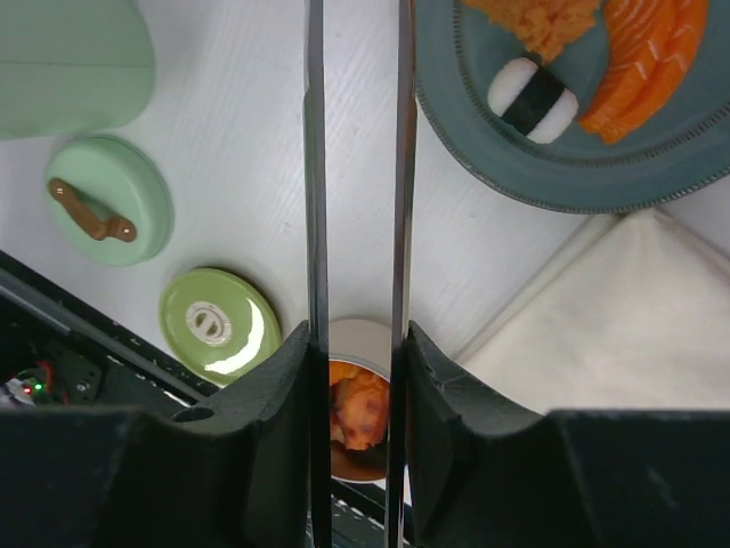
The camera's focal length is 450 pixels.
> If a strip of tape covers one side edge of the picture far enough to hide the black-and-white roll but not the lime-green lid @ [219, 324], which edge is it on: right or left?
right
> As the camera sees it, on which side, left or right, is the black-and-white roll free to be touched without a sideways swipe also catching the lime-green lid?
right
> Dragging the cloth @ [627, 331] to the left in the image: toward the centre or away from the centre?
toward the centre
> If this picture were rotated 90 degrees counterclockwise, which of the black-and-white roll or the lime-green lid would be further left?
the black-and-white roll
